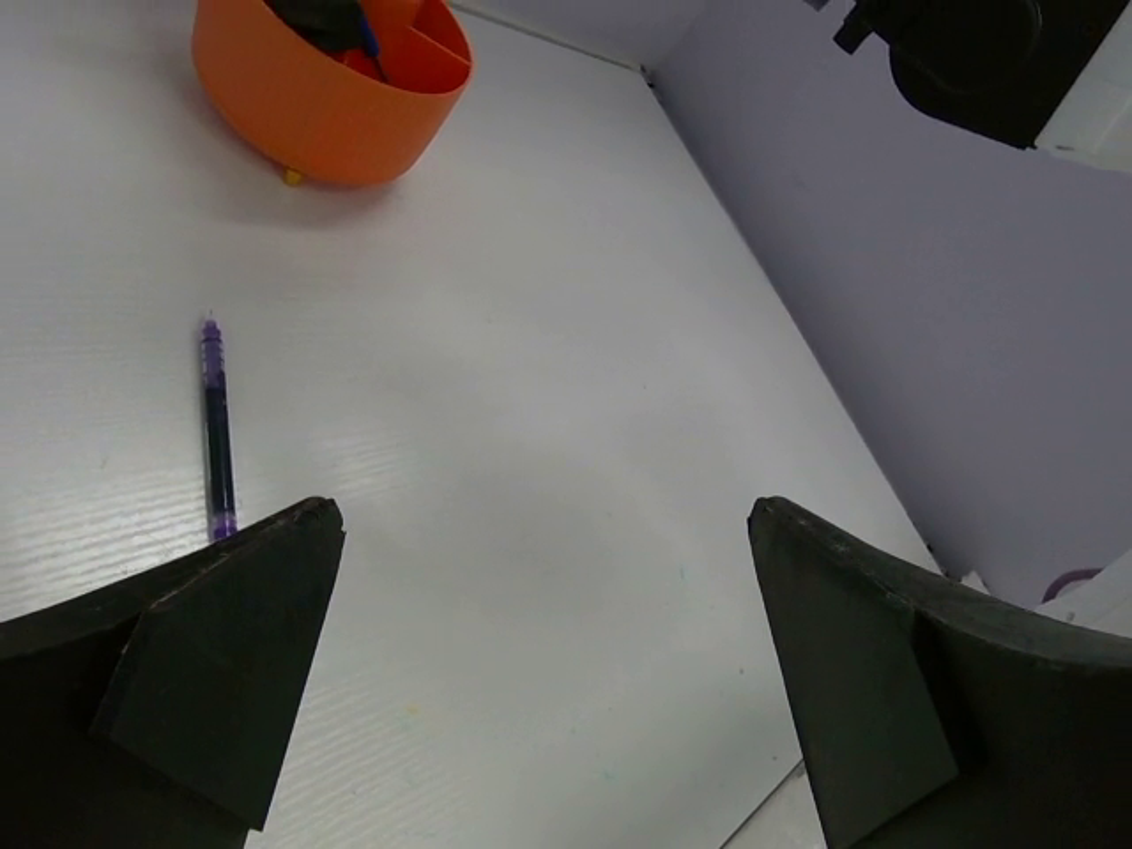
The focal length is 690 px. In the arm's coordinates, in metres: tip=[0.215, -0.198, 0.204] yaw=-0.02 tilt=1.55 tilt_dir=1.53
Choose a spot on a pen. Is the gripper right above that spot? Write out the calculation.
Pen: pixel (221, 490)
Spot straight below the gripper: (276, 717)
Gap right in the picture ~ -0.047 m
Gap up in the picture ~ 0.087 m
Picture right, in the arm's axes = (cos(yaw), sin(yaw)) = (cos(-0.02), sin(-0.02)) = (1.000, -0.020)
Picture up, in the arm's axes = (-sin(yaw), cos(yaw)) = (0.020, 1.000)
Move = gap right * picture right + gap up * picture up = -0.047 * (1.000, -0.020) + 0.087 * (0.020, 1.000) = (-0.045, 0.088) m
Target = tip + move = (0.215, -0.198) + (-0.045, 0.088) = (0.170, -0.110) m
Length of the move = sqrt((-0.045)**2 + 0.088**2) = 0.099 m
Lined up (within 0.02 m)? 0.099 >= 0.02, so no
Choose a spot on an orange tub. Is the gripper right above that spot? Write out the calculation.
Orange tub: pixel (336, 124)
Spot straight below the gripper: (276, 717)
Gap right in the picture ~ -0.059 m, ignoring height (the point only appears right of the landing spot because of the viewpoint)
Gap up in the picture ~ 0.290 m
Picture right, in the arm's axes = (cos(yaw), sin(yaw)) = (cos(-0.02), sin(-0.02)) = (1.000, -0.020)
Picture up, in the arm's axes = (-sin(yaw), cos(yaw)) = (0.020, 1.000)
Move = gap right * picture right + gap up * picture up = -0.059 * (1.000, -0.020) + 0.290 * (0.020, 1.000) = (-0.053, 0.291) m
Target = tip + move = (0.215, -0.198) + (-0.053, 0.291) = (0.162, 0.093) m
Length of the move = sqrt((-0.053)**2 + 0.291**2) = 0.296 m
Lined up (within 0.02 m)? 0.296 >= 0.02, so no
